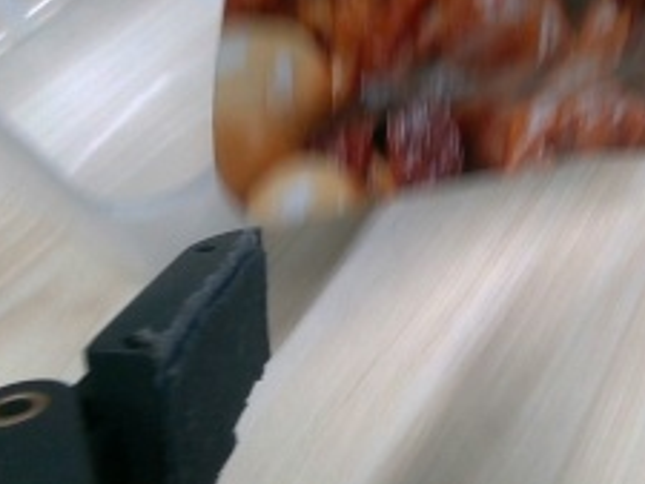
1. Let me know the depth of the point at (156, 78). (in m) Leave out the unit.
0.235
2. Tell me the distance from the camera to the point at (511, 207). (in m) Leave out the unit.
0.196
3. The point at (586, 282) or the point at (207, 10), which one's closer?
point at (586, 282)
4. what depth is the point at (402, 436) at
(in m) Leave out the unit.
0.164
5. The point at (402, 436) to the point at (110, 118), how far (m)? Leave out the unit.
0.146
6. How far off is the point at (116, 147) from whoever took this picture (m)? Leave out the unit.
0.220
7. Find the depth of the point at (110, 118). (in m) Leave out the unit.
0.227
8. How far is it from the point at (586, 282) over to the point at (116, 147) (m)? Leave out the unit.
0.159
